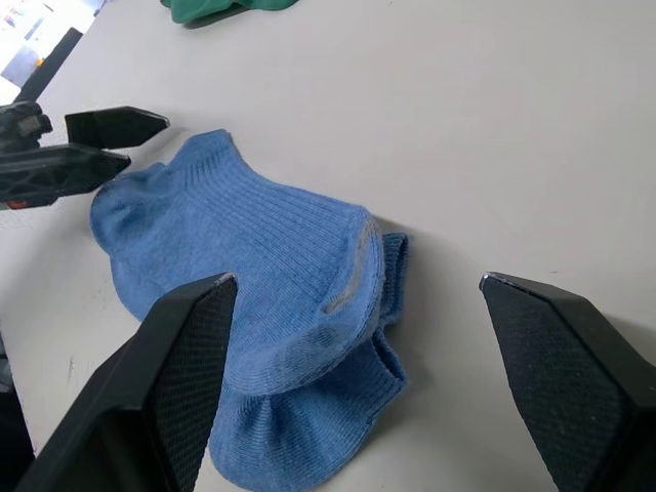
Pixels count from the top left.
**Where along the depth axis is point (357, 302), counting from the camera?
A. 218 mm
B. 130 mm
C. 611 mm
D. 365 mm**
B

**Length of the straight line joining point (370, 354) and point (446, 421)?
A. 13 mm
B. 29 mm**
B

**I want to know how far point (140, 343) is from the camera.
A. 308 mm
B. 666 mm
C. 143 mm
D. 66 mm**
D

